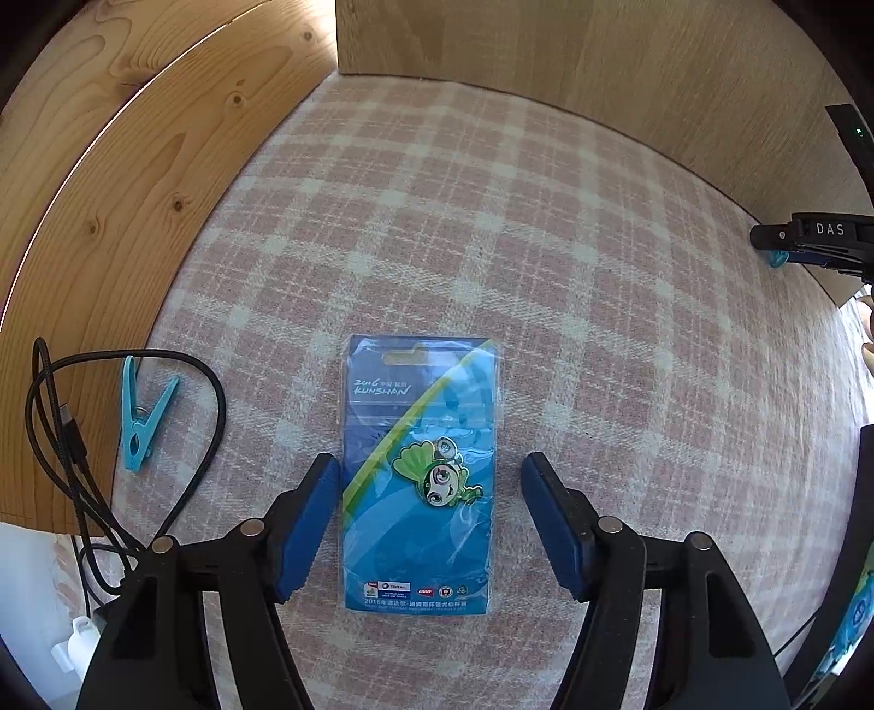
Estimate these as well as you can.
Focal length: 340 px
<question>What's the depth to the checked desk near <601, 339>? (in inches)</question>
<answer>~5.1 inches</answer>
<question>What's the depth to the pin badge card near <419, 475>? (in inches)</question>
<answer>~4.3 inches</answer>
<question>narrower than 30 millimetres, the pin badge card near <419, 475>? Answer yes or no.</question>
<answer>no</answer>
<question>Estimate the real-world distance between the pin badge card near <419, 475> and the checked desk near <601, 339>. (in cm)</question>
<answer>~9.2 centimetres</answer>
